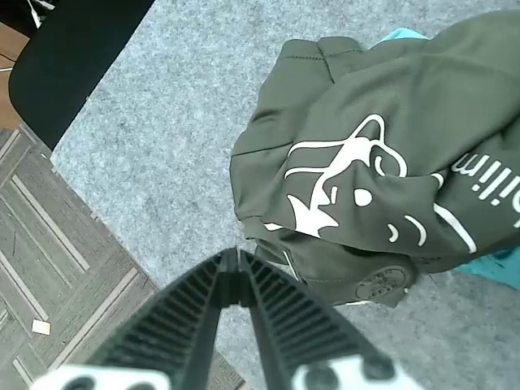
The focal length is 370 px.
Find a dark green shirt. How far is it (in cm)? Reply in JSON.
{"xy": [382, 179], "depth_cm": 18.8}
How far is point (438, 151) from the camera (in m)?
0.186
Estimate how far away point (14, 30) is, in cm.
115.8
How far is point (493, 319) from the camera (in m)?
0.244
